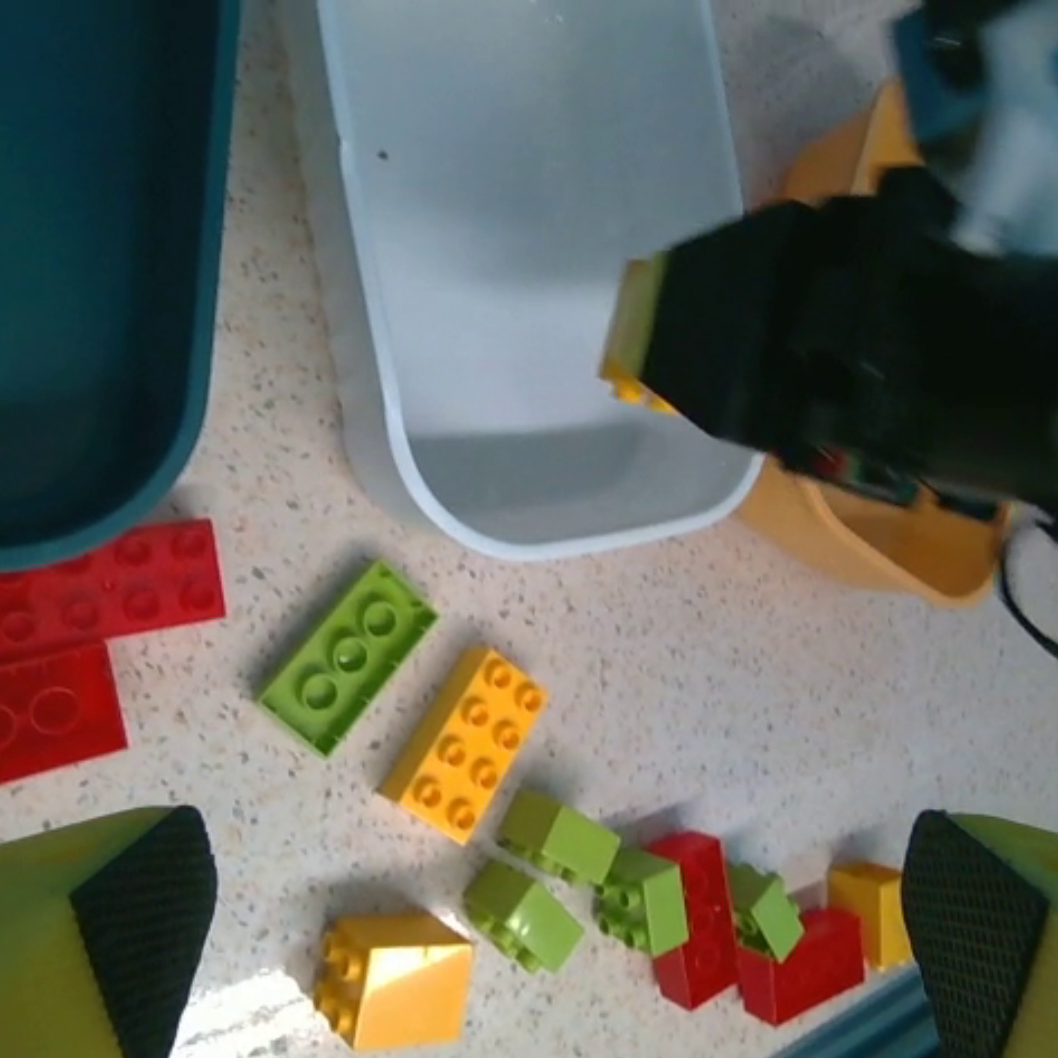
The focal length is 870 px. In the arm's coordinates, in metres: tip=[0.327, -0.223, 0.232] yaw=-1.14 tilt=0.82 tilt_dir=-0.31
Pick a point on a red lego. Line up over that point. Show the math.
Red lego: at (25, 716)
Where the gripper would land: (154, 702)
Gap right in the image ≈ -0.037 m
Gap up in the image ≈ -0.001 m
Image right, in the arm's axes = (cos(yaw), sin(yaw)) = (cos(-1.14), sin(-1.14)) = (0.418, -0.909)
Image up, in the arm's axes = (-sin(yaw), cos(yaw)) = (0.909, 0.418)
Move = gap right × image right + gap up × image up = -0.037 × (0.418, -0.909) + (-0.001) × (0.909, 0.418) = (-0.016, 0.033) m
Target = tip + move = (0.327, -0.223) + (-0.016, 0.033) = (0.311, -0.190) m
Length of the move = √((-0.016)² + 0.033²) = 0.037 m
Already lined up (within 0.02 m)? 0.037 ≥ 0.02, so no
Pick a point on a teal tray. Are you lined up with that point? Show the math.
Teal tray: at (21, 374)
Where the gripper would land: (154, 702)
Gap right in the image ≈ -0.042 m
Gap up in the image ≈ 0.098 m
Image right, in the arm's axes = (cos(yaw), sin(yaw)) = (cos(-1.14), sin(-1.14)) = (0.418, -0.909)
Image up, in the arm's axes = (-sin(yaw), cos(yaw)) = (0.909, 0.418)
Move = gap right × image right + gap up × image up = -0.042 × (0.418, -0.909) + 0.098 × (0.909, 0.418) = (0.072, 0.079) m
Target = tip + move = (0.327, -0.223) + (0.072, 0.079) = (0.399, -0.144) m
Length of the move = √(0.072² + 0.079²) = 0.107 m
Lined up (within 0.02 m)? 0.107 ≥ 0.02, so no
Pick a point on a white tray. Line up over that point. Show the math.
White tray: at (504, 146)
Where the gripper would land: (154, 702)
Gap right in the image ≈ 0.123 m
Gap up in the image ≈ 0.219 m
Image right, in the arm's axes = (cos(yaw), sin(yaw)) = (cos(-1.14), sin(-1.14)) = (0.418, -0.909)
Image up, in the arm's axes = (-sin(yaw), cos(yaw)) = (0.909, 0.418)
Move = gap right × image right + gap up × image up = 0.123 × (0.418, -0.909) + 0.219 × (0.909, 0.418) = (0.250, -0.020) m
Target = tip + move = (0.327, -0.223) + (0.250, -0.020) = (0.577, -0.243) m
Length of the move = √(0.250² + (-0.020)²) = 0.251 m
Already lined up (within 0.02 m)? 0.251 ≥ 0.02, so no
